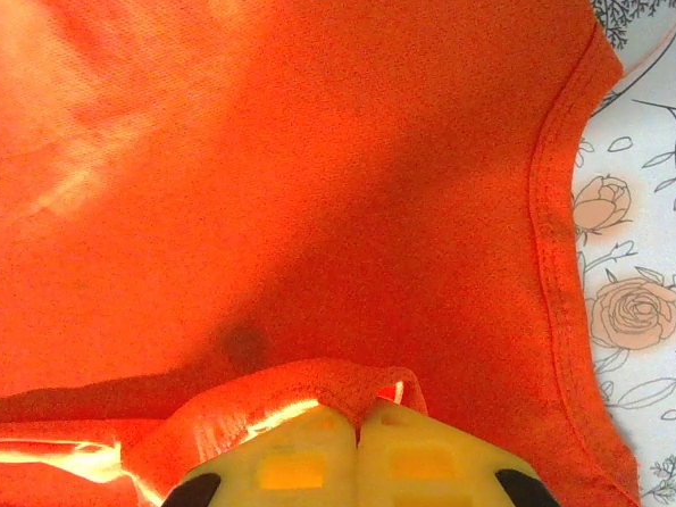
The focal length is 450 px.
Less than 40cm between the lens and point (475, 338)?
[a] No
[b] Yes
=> b
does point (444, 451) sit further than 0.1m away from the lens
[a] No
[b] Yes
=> a
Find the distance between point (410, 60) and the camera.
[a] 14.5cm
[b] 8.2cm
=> a
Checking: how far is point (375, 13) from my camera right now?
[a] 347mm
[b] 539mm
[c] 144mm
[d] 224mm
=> c
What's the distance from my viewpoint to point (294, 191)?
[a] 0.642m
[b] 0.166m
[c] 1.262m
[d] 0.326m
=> b
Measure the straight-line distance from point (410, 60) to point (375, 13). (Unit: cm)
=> 1.9cm
